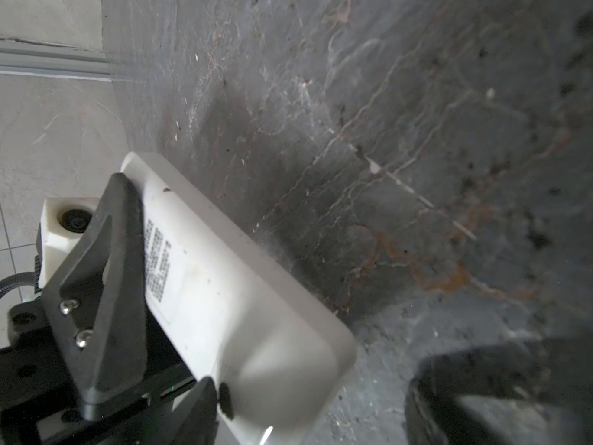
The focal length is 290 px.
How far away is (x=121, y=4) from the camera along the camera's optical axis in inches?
13.02

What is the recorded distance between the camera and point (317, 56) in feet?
0.343

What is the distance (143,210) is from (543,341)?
5.38 inches

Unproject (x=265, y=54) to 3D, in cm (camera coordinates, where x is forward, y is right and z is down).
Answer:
(13.0, -1.3, -7.0)

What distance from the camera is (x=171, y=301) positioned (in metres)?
0.115

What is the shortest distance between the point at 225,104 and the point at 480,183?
0.145 metres

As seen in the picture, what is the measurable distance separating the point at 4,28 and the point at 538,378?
0.715m

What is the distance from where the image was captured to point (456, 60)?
0.068 meters

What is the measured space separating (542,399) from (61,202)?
251 mm

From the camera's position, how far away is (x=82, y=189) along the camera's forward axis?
52.3 cm

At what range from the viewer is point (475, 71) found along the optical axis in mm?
65

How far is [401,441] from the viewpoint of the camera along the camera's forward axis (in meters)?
0.106

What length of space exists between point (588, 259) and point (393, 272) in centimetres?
4.9

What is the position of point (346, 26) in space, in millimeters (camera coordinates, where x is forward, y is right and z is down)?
(92, 16, -58)

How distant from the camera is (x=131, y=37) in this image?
12.80 inches

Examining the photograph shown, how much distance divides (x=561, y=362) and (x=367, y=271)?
0.183 feet

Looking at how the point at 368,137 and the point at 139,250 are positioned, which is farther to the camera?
the point at 139,250

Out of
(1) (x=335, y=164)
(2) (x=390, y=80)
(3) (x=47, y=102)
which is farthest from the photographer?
(3) (x=47, y=102)

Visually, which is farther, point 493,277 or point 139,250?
point 139,250

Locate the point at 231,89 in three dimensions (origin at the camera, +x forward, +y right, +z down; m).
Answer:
(0.162, -0.035, -0.068)

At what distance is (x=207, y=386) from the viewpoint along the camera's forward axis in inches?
3.44

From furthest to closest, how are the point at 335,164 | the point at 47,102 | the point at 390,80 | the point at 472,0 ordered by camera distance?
the point at 47,102
the point at 335,164
the point at 390,80
the point at 472,0
